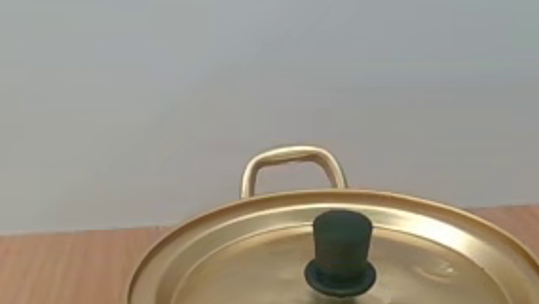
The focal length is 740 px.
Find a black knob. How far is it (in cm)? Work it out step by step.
Pixel: (342, 274)
Endpoints: (340, 209), (340, 297)
Span in the image = 297 - 209 = 88 px
Real span ≈ 3.3 cm
Depth = focal length × real span / span in the image = 740 × 3.3 / 88 = 27.8 cm
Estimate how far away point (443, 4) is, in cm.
43.6
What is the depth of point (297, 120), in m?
0.464
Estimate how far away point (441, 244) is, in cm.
32.9
